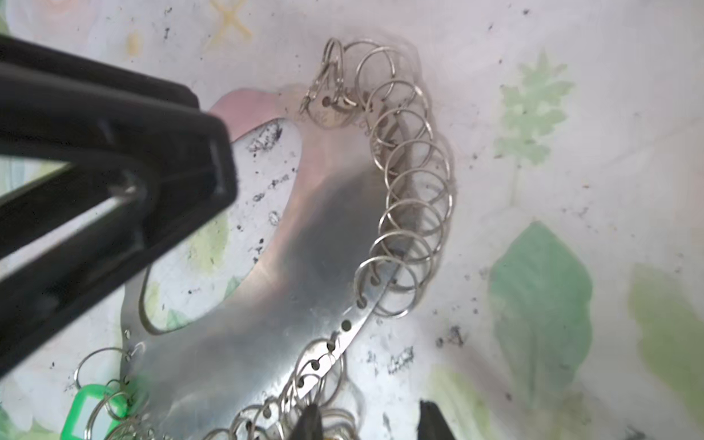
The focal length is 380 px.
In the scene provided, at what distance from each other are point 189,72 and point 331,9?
0.078 meters

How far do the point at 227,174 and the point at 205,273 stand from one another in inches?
4.81

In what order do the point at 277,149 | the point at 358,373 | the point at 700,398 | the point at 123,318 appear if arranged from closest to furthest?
the point at 700,398 → the point at 358,373 → the point at 277,149 → the point at 123,318

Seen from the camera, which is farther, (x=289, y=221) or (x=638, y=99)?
(x=289, y=221)

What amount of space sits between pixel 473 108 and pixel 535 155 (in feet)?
0.085

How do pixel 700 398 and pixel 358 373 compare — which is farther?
pixel 358 373

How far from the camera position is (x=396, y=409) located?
0.454 feet

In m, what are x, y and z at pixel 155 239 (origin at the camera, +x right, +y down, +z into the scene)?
(-0.032, 0.003, 0.064)

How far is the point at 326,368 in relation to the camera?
0.150m

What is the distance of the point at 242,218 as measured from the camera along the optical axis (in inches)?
6.70

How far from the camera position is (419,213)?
138 millimetres

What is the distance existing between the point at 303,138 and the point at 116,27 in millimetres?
138

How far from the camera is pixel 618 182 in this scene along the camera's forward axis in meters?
0.113

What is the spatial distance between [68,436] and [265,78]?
0.197 m

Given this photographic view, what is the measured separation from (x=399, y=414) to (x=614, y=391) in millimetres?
68

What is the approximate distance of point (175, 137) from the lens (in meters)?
0.061

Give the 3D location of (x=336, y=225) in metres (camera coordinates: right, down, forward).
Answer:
(-0.006, 0.002, 0.152)

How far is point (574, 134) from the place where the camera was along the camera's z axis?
0.119 meters

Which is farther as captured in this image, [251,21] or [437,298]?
[251,21]

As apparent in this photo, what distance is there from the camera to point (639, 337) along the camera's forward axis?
110mm

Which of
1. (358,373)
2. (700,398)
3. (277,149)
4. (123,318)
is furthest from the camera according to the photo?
(123,318)

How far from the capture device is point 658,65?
110 mm

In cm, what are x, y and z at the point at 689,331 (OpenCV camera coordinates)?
(9.5, 2.9, 10.5)
